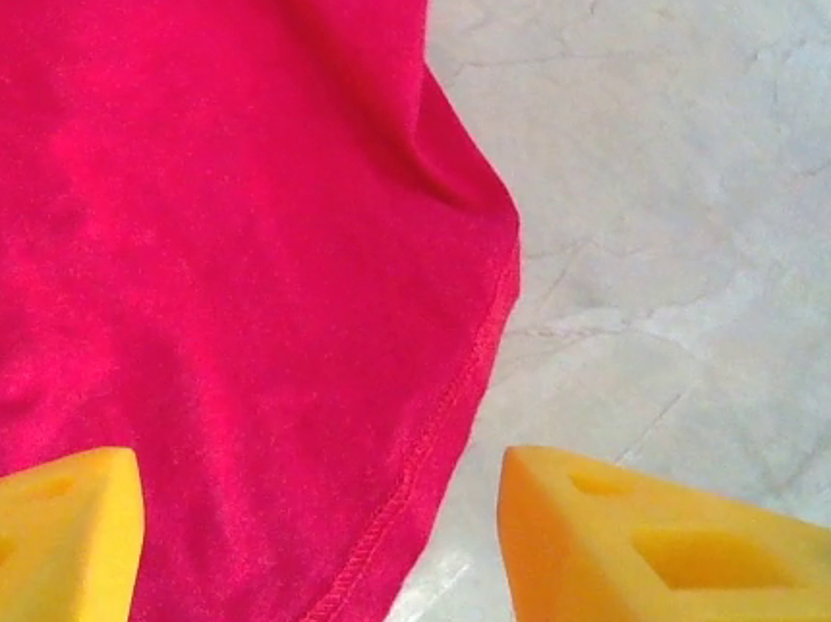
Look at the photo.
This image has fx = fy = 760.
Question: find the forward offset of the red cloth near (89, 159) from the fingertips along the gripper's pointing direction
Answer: ~13.4 centimeters

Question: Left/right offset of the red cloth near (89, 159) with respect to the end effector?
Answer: left 6.5 centimeters

